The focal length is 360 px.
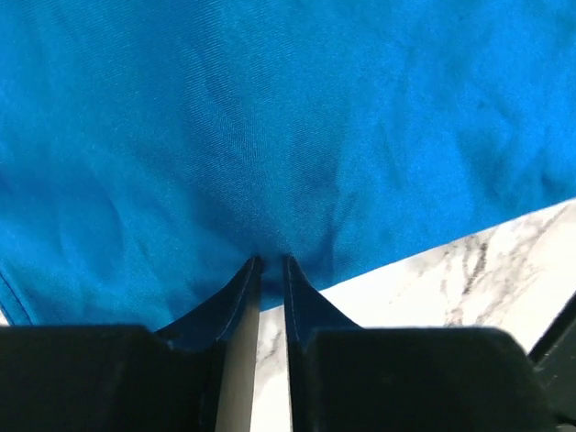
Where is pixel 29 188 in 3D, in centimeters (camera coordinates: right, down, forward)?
(-9.0, -1.0, 12.5)

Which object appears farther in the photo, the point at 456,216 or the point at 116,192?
the point at 456,216

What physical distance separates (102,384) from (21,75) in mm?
117

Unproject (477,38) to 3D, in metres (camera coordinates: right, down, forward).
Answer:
(0.065, -0.061, 0.122)

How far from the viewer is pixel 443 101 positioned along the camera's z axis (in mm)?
131

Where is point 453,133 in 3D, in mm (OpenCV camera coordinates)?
(63, -31, 136)

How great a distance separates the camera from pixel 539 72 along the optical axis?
0.130 m

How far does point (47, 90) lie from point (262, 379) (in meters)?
0.161

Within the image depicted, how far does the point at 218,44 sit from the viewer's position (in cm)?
11.2

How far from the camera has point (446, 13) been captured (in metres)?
0.117

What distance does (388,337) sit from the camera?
34 millimetres

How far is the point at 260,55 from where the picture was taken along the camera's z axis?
0.379 feet

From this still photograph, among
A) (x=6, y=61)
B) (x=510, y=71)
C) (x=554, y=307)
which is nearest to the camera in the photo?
(x=6, y=61)

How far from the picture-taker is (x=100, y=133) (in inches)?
4.70

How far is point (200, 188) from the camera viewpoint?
0.133 meters

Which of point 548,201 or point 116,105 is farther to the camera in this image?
point 548,201

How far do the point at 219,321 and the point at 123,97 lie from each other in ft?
0.266

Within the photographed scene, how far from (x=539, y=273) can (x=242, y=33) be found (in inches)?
7.18

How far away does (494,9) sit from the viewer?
0.118 m

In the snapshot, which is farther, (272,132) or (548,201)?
(548,201)

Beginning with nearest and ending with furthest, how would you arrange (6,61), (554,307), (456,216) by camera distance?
1. (6,61)
2. (456,216)
3. (554,307)

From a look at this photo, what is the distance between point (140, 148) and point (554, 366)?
0.268m

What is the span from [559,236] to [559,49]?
90mm
